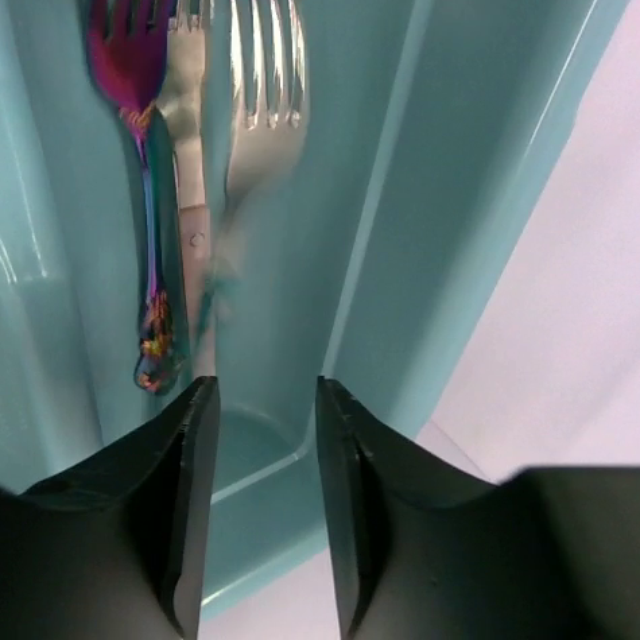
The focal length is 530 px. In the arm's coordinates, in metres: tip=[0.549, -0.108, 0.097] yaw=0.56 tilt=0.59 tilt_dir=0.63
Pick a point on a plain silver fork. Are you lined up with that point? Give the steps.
Plain silver fork: pixel (243, 115)
Going straight down, the gripper lands at: (161, 258)
Gap right in the image ≈ 0.036 m
Gap up in the image ≈ 0.042 m
Image right, in the arm's axes = (cos(yaw), sin(yaw)) = (cos(0.56), sin(0.56)) = (0.847, 0.531)
Image up, in the arm's axes = (-sin(yaw), cos(yaw)) = (-0.531, 0.847)
Move = gap right * image right + gap up * image up = 0.036 * (0.847, 0.531) + 0.042 * (-0.531, 0.847) = (0.008, 0.055) m
Goal = tip + move = (0.549, -0.108) + (0.008, 0.055) = (0.557, -0.053) m
Length of the move = sqrt(0.008^2 + 0.055^2) = 0.056 m
Lined up (within 0.02 m)? 0.056 >= 0.02, so no
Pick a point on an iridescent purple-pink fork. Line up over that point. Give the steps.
Iridescent purple-pink fork: pixel (130, 68)
Going straight down, the gripper lands at: (161, 258)
Gap right in the image ≈ 0.002 m
Gap up in the image ≈ 0.066 m
Image right, in the arm's axes = (cos(yaw), sin(yaw)) = (cos(0.56), sin(0.56)) = (0.847, 0.531)
Image up, in the arm's axes = (-sin(yaw), cos(yaw)) = (-0.531, 0.847)
Move = gap right * image right + gap up * image up = 0.002 * (0.847, 0.531) + 0.066 * (-0.531, 0.847) = (-0.033, 0.057) m
Goal = tip + move = (0.549, -0.108) + (-0.033, 0.057) = (0.516, -0.051) m
Length of the move = sqrt((-0.033)^2 + 0.057^2) = 0.066 m
Lined up before the move (within 0.02 m)? 0.066 >= 0.02, so no
